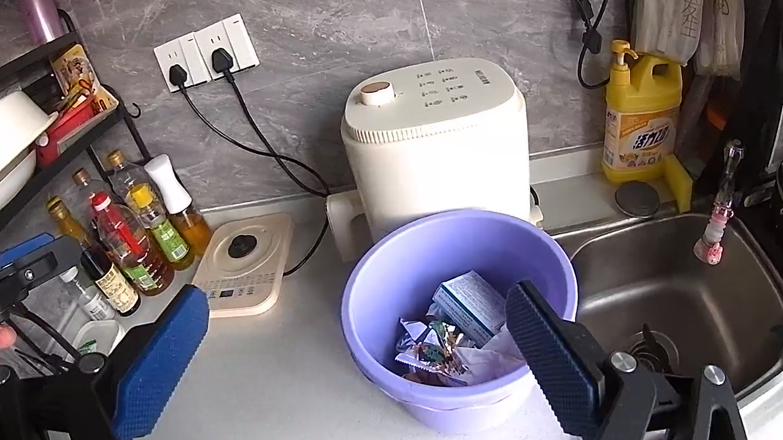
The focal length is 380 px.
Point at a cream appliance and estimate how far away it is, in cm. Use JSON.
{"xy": [435, 136], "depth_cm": 33.4}
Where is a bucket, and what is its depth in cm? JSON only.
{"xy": [394, 283], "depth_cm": 36.1}
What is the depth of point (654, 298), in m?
0.471
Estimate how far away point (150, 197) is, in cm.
59.8
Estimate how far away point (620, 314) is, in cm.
48.1
